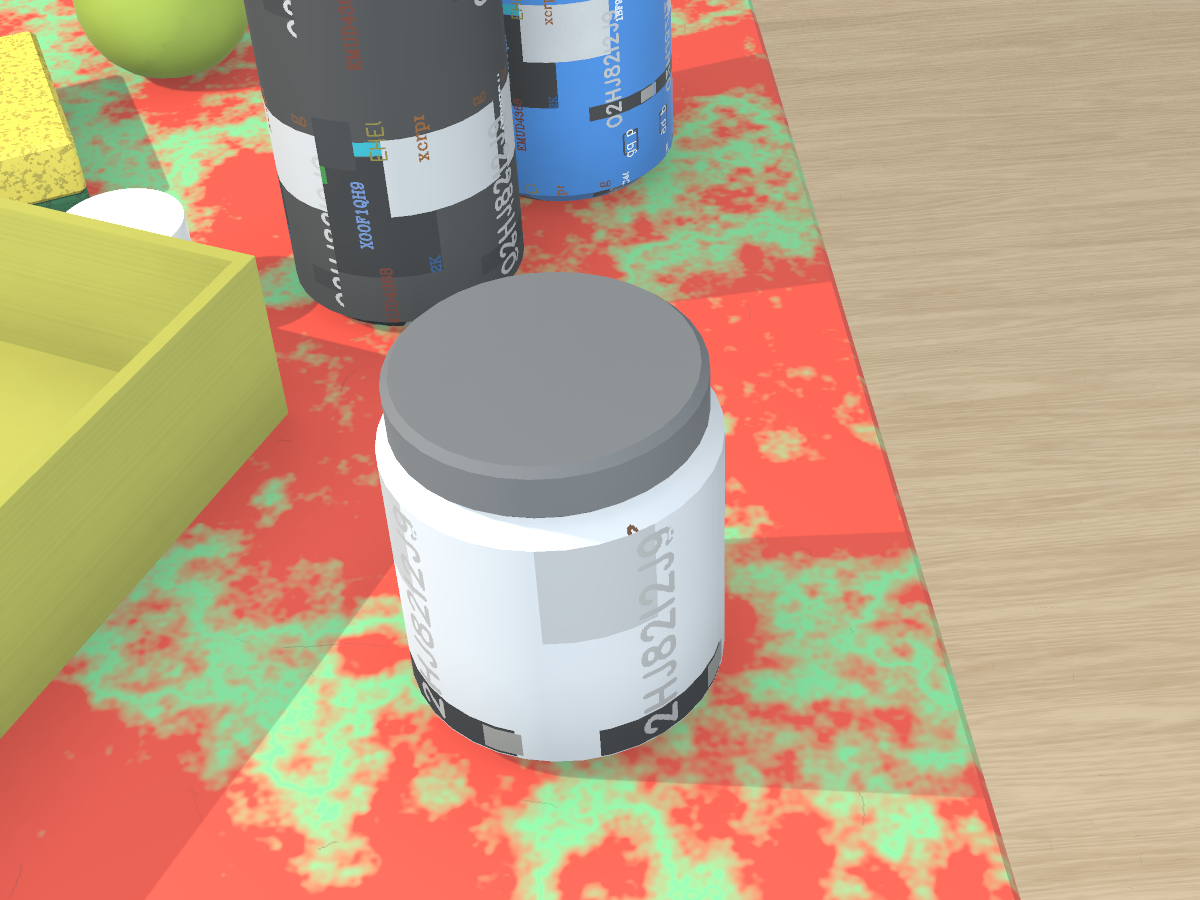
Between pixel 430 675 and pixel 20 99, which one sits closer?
pixel 430 675

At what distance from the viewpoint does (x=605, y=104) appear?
591 mm

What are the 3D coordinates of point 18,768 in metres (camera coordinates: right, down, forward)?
(-0.147, 0.080, 0.432)

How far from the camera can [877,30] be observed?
2176 millimetres

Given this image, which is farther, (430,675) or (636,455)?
(430,675)

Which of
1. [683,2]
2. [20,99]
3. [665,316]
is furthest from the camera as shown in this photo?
[683,2]

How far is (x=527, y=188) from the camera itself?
0.612 metres

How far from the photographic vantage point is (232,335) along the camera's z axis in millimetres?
495

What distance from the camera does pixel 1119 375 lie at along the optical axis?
1.631 m

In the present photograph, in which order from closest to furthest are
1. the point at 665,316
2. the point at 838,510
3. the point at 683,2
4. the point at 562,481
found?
the point at 562,481 → the point at 665,316 → the point at 838,510 → the point at 683,2

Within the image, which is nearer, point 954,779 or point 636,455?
point 636,455

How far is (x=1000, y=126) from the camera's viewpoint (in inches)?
78.16

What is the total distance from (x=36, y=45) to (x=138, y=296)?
202mm

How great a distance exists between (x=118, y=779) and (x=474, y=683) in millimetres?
96

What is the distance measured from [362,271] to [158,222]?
0.230ft

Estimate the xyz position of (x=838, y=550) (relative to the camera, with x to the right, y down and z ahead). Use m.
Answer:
(0.067, 0.028, 0.478)

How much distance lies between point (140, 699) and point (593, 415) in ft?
0.516

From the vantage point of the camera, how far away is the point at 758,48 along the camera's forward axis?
2.298 feet

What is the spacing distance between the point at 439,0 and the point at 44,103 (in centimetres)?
21.2

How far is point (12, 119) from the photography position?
2.050 ft

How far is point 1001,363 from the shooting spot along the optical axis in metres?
1.653

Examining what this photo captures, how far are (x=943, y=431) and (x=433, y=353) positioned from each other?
1.239 m

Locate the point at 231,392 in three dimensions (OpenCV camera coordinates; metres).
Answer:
(-0.108, -0.017, 0.502)
